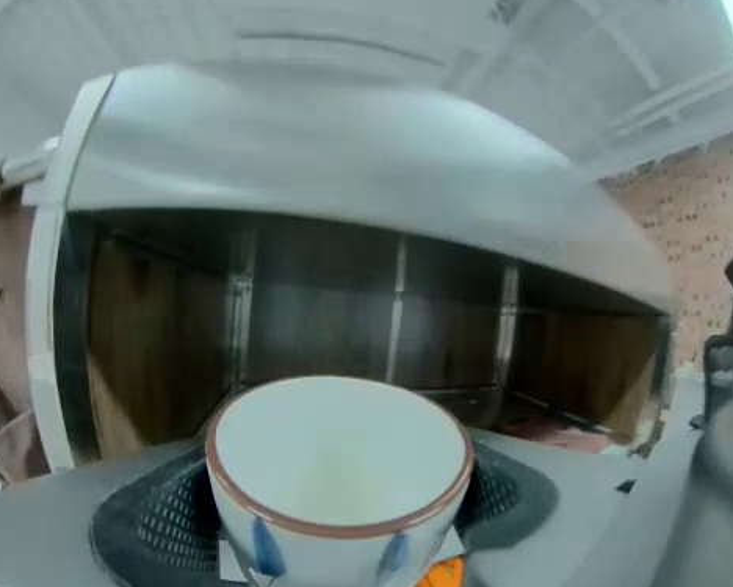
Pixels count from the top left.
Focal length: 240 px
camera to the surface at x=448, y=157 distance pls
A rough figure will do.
11 cm.
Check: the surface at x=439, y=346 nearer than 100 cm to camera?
Yes.
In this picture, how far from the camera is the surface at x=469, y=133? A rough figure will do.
11 cm.
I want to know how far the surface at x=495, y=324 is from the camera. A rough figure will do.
66 cm.
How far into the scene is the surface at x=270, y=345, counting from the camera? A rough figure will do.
49 cm.
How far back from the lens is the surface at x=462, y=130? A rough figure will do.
11 cm.
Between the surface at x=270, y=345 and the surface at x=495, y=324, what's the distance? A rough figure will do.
62 cm.
